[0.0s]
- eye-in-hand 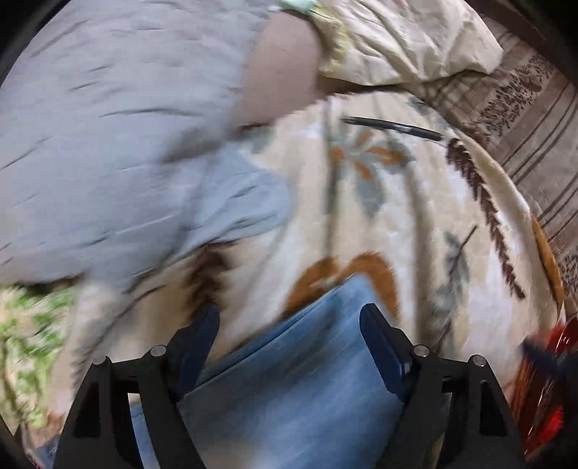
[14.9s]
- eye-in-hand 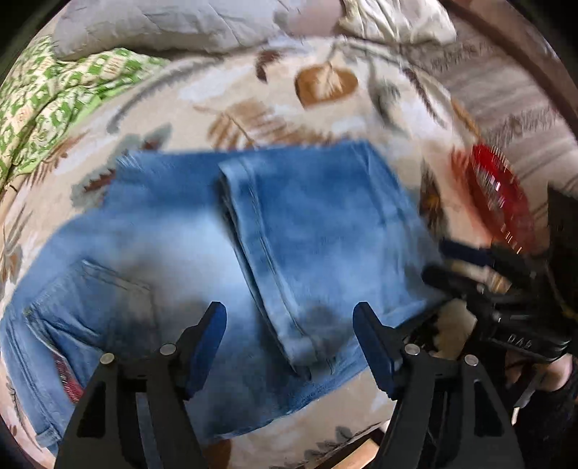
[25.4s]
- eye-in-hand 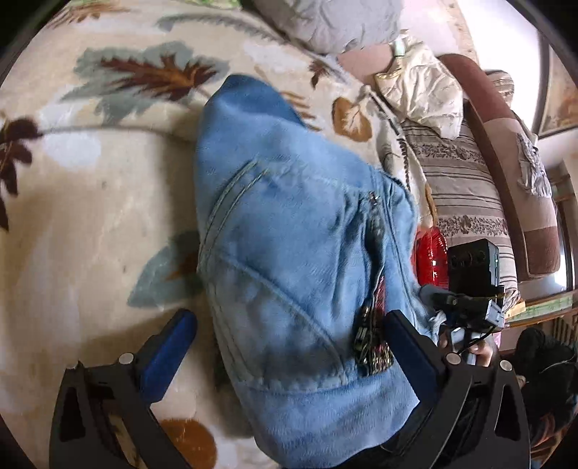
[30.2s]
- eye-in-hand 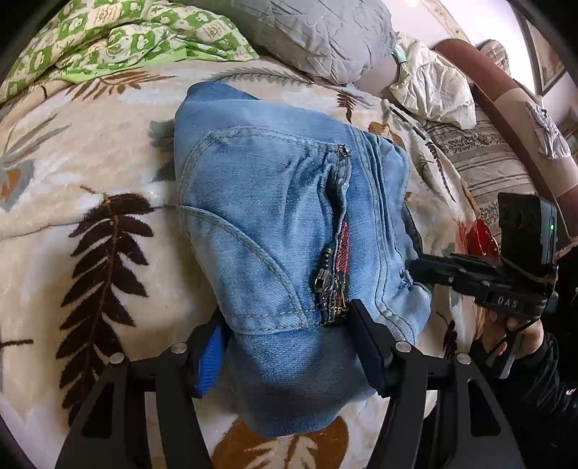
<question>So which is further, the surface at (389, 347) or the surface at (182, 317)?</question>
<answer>the surface at (182, 317)</answer>
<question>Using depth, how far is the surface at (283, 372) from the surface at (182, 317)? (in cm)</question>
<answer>about 6.7 cm</answer>
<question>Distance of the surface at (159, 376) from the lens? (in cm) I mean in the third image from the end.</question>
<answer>about 5.7 cm</answer>
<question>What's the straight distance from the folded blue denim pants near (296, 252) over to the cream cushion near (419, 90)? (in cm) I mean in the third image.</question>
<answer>about 76.2 cm</answer>
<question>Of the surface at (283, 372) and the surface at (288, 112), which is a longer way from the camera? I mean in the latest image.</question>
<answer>the surface at (288, 112)</answer>
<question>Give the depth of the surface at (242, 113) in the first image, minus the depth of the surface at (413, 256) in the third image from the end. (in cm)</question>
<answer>9.0 cm</answer>
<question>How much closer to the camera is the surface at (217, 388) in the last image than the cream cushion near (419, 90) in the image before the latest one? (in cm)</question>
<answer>37.7 cm</answer>
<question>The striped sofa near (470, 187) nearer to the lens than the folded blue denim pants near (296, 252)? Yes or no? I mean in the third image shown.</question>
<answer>no</answer>
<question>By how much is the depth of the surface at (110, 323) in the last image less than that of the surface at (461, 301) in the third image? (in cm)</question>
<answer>6.3 cm</answer>
